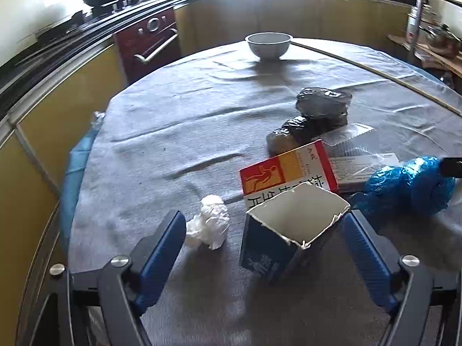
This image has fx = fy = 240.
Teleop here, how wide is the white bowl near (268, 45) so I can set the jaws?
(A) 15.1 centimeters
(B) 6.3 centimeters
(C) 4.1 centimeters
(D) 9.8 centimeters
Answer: (D) 9.8 centimeters
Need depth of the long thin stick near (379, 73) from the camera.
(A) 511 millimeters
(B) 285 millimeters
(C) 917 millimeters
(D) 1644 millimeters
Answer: (A) 511 millimeters
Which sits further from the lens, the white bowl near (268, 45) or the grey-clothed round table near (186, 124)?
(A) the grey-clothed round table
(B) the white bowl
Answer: (B) the white bowl
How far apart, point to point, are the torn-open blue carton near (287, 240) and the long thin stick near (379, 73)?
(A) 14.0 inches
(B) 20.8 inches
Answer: (B) 20.8 inches
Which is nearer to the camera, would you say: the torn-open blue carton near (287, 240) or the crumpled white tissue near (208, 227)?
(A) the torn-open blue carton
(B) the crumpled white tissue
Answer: (A) the torn-open blue carton
